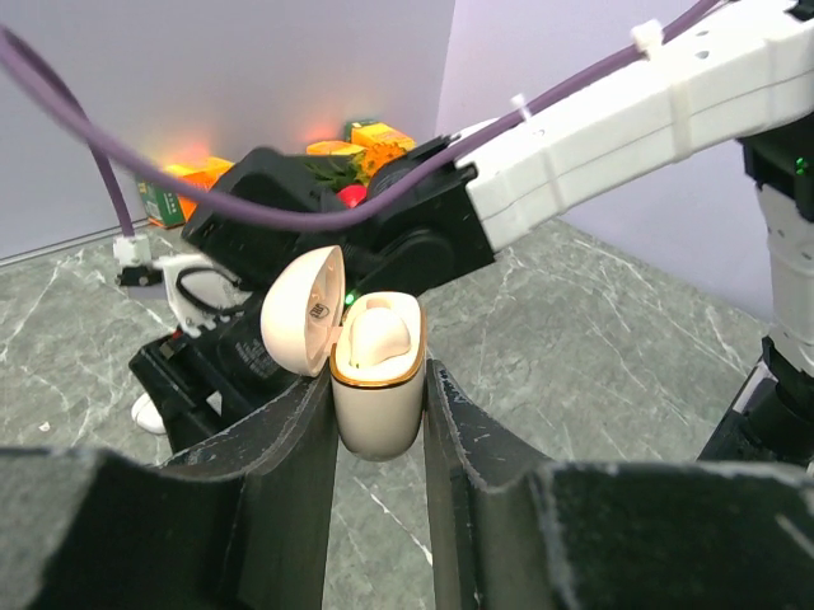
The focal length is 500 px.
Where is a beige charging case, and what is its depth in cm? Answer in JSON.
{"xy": [374, 343], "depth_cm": 11.6}
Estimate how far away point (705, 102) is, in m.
0.240
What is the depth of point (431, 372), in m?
0.128
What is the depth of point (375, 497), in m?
0.430
